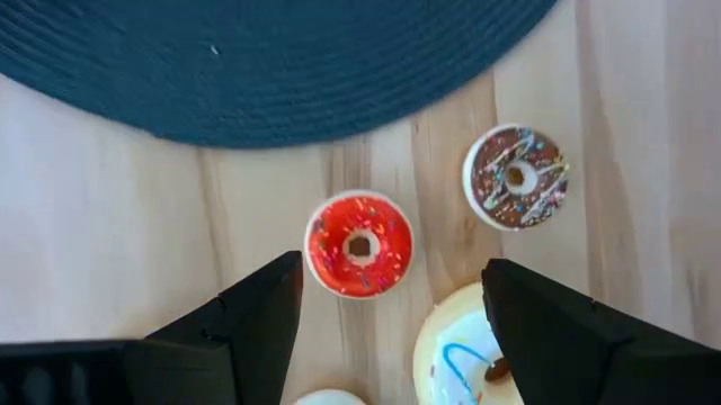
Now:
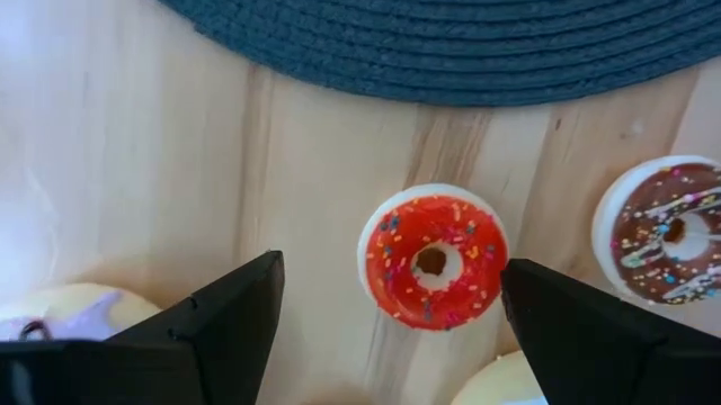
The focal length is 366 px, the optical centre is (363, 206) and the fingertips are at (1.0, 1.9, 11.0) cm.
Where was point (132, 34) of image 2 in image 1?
[109, 150]
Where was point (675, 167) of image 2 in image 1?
[494, 135]
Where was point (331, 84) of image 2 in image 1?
[255, 146]
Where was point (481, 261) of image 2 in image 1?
[389, 234]
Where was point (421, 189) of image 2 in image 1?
[334, 197]
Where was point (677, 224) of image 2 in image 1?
[515, 171]
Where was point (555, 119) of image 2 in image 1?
[414, 125]
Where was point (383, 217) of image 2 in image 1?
[313, 224]
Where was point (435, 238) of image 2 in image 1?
[352, 227]
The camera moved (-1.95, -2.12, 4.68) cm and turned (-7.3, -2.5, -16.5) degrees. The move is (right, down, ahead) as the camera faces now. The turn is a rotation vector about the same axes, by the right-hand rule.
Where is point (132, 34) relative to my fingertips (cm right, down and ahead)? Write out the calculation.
Same point in image 1: (109, 150)
Lens distortion: small
Without the rotation = (109, 150) rotated by (7.3, 2.5, 16.5) degrees = (155, 35)
Shift in x = 155 - 132 = 23 px
Pixels from centre = 155 - 363 = -208 px
Depth = (focal length * move right - pixels from centre * move ahead) / shift = (366 * (-1.95) - (-208) * 4.68) / 23 = (-713.7 - (-973.44)) / 23 = 259.74 / 23 = 11.3 cm
Right of the camera = (x - centre x) * depth / focal length = (132 - 363) * 11.3 / 366 = -7.1 cm
Down from the camera = (y - centre y) * depth / focal length = (34 - 206) * 11.3 / 366 = -5.3 cm
Offset = (right, down, depth) - fingertips = (-7.1, -5.3, 11.3) - (1.0, 1.9, 11.0) = (-8.1, -7.2, 0.3) cm
Would closing now pinch that exact spot? no
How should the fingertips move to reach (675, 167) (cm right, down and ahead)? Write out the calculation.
Same point in image 1: (494, 135)
Lens distortion: small
Without the rotation = (494, 135) rotated by (7.3, 2.5, 16.5) degrees = (538, 129)
Shift in x = 538 - 675 = -137 px
Pixels from centre = 538 - 363 = 175 px
Depth = (focal length * move right - pixels from centre * move ahead) / shift = (366 * (-1.95) - 175 * 4.68) / (-137) = (-713.7 - 819) / (-137) = -1532.7 / (-137) = 11.2 cm
Right of the camera ≈ 9.7 cm
Down from the camera ≈ -1.2 cm
Offset = (right, down, depth) - fingertips = (9.7, -1.2, 11.2) - (1.0, 1.9, 11.0) = (8.7, -3.1, 0.2) cm
Would closing now pinch that exact spot? no
